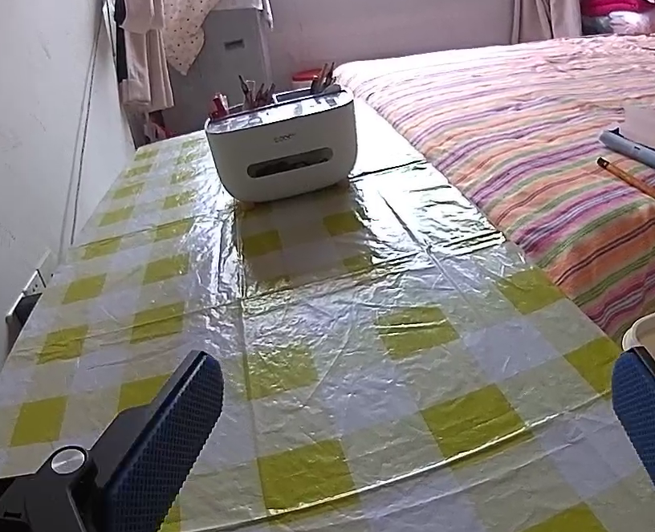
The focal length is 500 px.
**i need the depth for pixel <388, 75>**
It's about 133.8 centimetres away.

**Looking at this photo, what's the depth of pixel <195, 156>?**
Roughly 96.2 centimetres from the viewpoint.

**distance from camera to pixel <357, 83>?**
It's about 137.9 centimetres away.

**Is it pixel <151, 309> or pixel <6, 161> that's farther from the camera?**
Pixel <6, 161> is farther.

